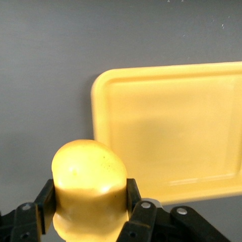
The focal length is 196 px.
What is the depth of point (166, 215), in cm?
11.2
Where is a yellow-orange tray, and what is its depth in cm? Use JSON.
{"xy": [99, 100], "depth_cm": 31.4}
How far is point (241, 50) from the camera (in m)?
0.342
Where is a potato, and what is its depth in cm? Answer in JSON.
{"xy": [88, 169], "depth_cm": 13.6}
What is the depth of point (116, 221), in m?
0.142
